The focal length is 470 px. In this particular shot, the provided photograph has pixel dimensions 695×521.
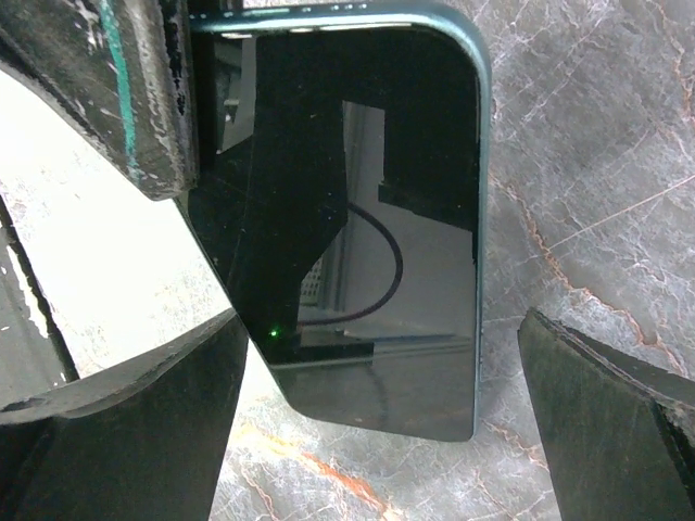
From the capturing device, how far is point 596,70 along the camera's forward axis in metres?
0.147

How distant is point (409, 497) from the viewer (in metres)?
0.181

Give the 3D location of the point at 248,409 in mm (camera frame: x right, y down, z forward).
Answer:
(-41, 63, 200)

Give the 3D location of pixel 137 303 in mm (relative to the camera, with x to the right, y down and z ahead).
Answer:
(-91, 19, 213)

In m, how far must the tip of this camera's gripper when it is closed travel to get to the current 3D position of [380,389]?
0.024

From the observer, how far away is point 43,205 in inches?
8.84

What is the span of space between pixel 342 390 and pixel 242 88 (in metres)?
0.105

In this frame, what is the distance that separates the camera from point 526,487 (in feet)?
0.545

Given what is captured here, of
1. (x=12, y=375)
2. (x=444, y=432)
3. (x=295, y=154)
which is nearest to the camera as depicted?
(x=295, y=154)

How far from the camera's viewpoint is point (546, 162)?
0.507ft

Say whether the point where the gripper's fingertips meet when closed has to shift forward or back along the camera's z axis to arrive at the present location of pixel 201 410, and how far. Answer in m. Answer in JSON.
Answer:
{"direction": "back", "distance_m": 0.035}

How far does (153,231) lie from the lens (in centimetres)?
20.7

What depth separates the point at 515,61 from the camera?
0.508 ft

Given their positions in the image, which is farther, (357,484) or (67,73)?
(357,484)

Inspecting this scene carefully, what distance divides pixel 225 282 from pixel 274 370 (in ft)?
0.139

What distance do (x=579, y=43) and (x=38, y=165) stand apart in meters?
0.230

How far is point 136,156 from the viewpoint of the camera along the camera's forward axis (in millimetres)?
93

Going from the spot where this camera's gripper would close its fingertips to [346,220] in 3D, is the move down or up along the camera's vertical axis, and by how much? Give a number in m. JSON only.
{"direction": "up", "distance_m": 0.026}

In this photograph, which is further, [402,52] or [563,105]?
[563,105]

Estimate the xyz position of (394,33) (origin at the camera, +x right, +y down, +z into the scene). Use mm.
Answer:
(7, -34, 70)

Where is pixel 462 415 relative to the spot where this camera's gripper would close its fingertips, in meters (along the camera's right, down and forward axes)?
(0.027, 0.035, 0.006)

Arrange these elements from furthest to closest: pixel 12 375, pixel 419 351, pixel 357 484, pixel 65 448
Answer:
pixel 12 375, pixel 357 484, pixel 419 351, pixel 65 448

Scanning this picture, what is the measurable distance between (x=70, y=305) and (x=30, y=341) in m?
0.030

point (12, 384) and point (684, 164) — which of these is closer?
point (684, 164)

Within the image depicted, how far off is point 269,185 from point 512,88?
0.102m

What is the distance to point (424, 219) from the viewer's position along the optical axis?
96 millimetres

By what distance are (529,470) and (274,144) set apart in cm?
14.8
